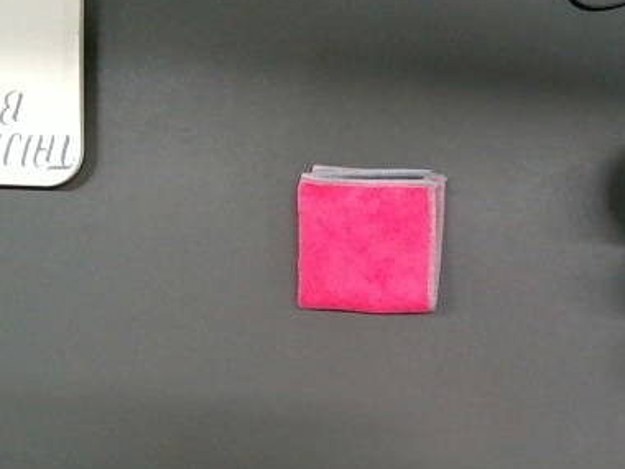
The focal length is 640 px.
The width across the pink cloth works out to 4.8 inches.
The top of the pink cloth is 0.7 inches above the work surface.
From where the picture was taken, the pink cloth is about 21.6 inches away.
